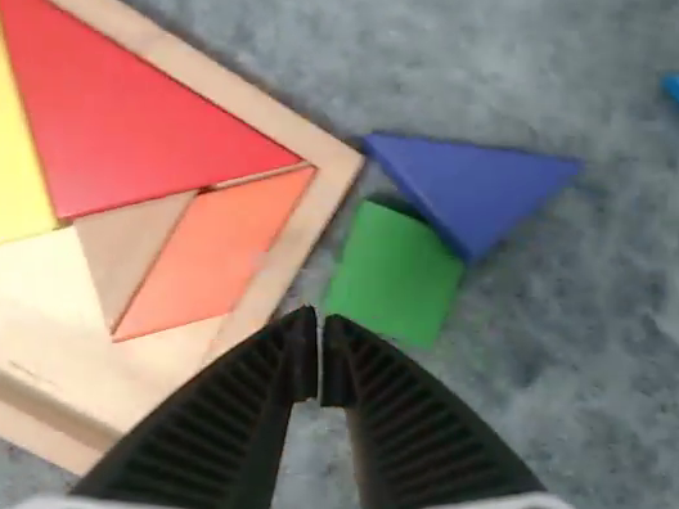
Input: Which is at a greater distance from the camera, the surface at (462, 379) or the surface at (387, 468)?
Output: The surface at (462, 379)
